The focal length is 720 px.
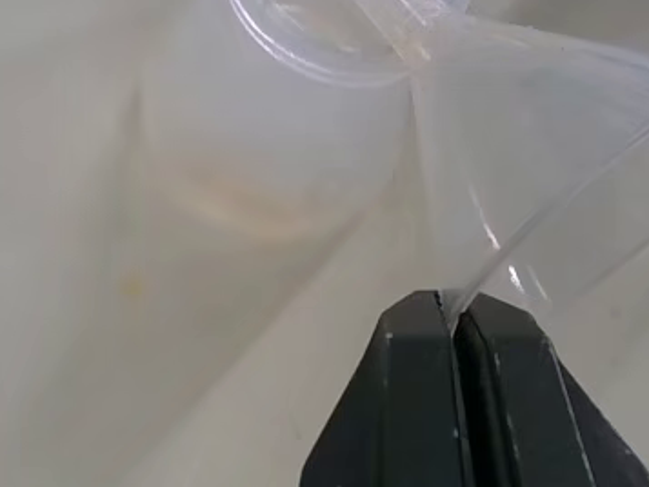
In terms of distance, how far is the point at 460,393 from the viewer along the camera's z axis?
0.070 metres

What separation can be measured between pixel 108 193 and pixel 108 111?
0.028 metres

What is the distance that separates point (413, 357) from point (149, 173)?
192mm

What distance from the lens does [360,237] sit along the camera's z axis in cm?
25.8

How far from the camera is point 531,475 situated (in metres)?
0.060

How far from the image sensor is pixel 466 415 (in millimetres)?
72

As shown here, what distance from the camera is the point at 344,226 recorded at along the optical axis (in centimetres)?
25.8

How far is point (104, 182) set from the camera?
0.247 m

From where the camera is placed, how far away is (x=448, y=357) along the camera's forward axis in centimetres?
7.3

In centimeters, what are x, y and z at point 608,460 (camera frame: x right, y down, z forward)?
(2.6, 2.0, 6.3)

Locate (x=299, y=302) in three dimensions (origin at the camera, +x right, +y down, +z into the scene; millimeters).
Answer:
(-9, 21, 253)

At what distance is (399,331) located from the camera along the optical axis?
7.7cm

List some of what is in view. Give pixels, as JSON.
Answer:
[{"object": "clear funnel", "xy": [584, 157]}]
